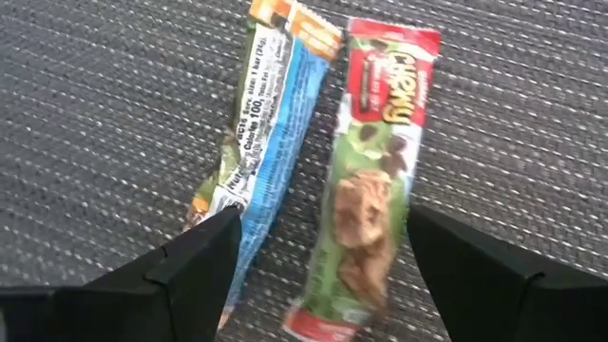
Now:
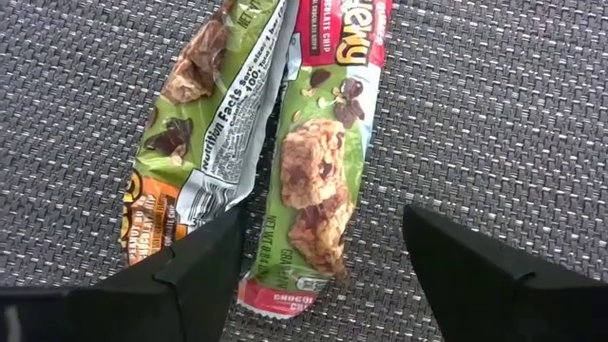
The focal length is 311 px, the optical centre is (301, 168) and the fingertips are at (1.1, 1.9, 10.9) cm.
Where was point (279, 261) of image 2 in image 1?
[329, 293]
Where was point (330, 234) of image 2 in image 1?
[375, 271]
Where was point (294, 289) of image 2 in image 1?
[339, 319]
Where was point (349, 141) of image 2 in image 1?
[393, 189]
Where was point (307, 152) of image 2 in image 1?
[357, 197]
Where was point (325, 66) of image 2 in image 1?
[373, 122]
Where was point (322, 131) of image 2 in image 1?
[371, 180]
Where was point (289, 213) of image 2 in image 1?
[340, 250]
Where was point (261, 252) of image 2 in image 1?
[313, 284]
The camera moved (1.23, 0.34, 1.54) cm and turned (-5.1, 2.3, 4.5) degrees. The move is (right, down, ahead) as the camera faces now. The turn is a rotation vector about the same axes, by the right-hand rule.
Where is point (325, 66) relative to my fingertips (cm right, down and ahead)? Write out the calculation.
Same point in image 1: (373, 122)
Lens distortion: small
With the camera's turn undone = (373, 122) rotated by (5.1, -2.3, -4.5) degrees = (356, 89)
Shift in x = 356 - 325 = 31 px
Pixels from centre = 356 - 301 = 55 px
Depth = (focal length × move right - pixels from centre × move ahead) / shift = (311 × 1.23 - 55 × 1.54) / 31 = (382.53 - 84.7) / 31 = 297.83 / 31 = 9.6 cm
Right of the camera = (x - centre x) × depth / focal length = (325 - 301) × 9.6 / 311 = 0.7 cm
Down from the camera = (y - centre y) × depth / focal length = (66 - 168) × 9.6 / 311 = -3.1 cm
From the fingertips = (right, down, depth) - fingertips = (0.7, -3.1, 9.6) - (1.1, 1.9, 10.9) = (-0.4, -5.0, -1.3) cm
Between the fingers? no
